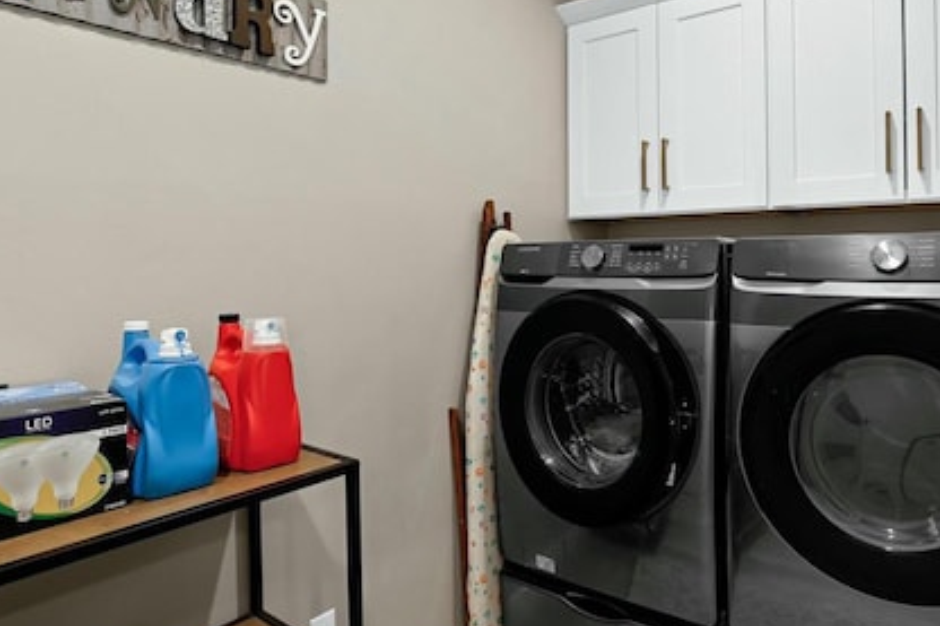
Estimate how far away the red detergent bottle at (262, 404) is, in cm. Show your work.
Endpoints: (248, 320), (265, 469)
Actual size ≈ 29.4 cm
Size in the image = √((265 − 248)² + (469 − 320)²) = 150 px
Focal length ≈ 640 px
Distance = focal length × actual size ÷ size in the image = 640 × 29.4 ÷ 150 = 125.4 cm
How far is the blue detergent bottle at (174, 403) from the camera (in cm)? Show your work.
Endpoints: (173, 327), (175, 494)
Actual size ≈ 29.3 cm
Size in the image = √((175 − 173)² + (494 − 327)²) = 167 px
Distance = focal length × actual size ÷ size in the image = 640 × 29.3 ÷ 167 = 112.3 cm
